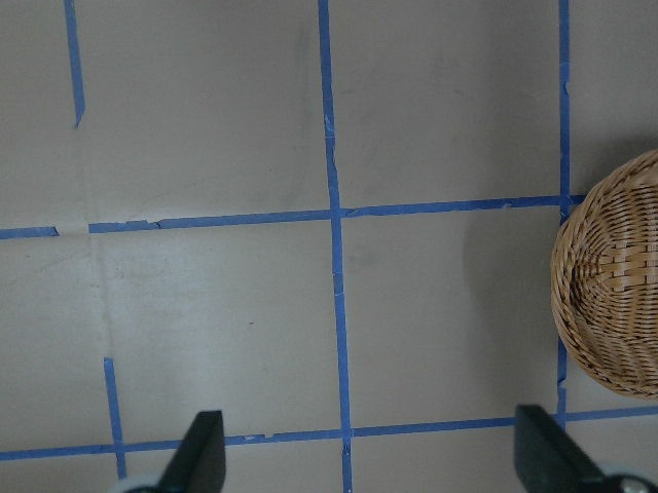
(1) How far from the camera would you say the spot at x=121, y=244 is? (in millimeters)
Solution: It's 483 millimeters away.
(2) How far from the camera would you say the spot at x=345, y=296 is? (in millimeters)
Solution: It's 498 millimeters away.
(3) How far from the camera would you say the spot at x=276, y=285 is? (in millimeters)
Solution: It's 494 millimeters away.
(4) How far from the camera would you say the spot at x=500, y=33 is? (in millimeters)
Solution: It's 469 millimeters away.
(5) How far from the camera would you say the spot at x=216, y=399 is? (in millimeters)
Solution: It's 508 millimeters away.
(6) How far from the camera would you say the spot at x=93, y=42 is? (in millimeters)
Solution: It's 457 millimeters away.
